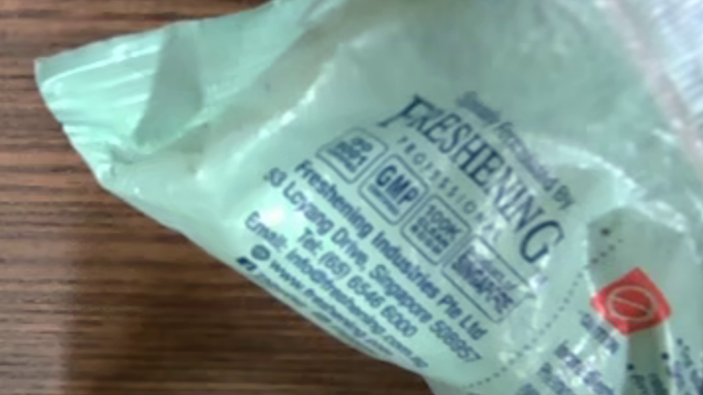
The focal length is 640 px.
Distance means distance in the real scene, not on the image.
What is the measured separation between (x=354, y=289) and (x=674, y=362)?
37mm

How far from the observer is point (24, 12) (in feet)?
0.22

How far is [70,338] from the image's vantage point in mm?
86

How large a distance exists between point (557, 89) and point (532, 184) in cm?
1.0

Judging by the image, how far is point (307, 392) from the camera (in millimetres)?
95

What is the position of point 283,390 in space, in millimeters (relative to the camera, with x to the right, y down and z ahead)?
(-10, 29, 94)

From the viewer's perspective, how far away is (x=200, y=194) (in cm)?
6.3

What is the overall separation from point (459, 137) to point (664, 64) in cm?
2.4

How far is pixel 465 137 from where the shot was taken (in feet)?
0.22

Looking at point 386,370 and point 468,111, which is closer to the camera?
point 468,111

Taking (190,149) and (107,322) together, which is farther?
(107,322)

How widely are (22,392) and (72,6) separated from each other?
0.188 feet

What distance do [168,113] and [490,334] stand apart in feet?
0.14

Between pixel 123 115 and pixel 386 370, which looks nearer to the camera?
pixel 123 115

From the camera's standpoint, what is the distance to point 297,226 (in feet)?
0.21

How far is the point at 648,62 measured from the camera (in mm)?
71

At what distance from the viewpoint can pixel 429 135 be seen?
6.5cm

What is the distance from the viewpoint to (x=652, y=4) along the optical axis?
0.07 meters

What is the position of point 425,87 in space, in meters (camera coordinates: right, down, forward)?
(0.007, -0.011, 0.065)

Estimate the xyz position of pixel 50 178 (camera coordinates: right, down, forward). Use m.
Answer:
(-0.038, -0.002, 0.076)

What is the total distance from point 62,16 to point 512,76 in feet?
0.16
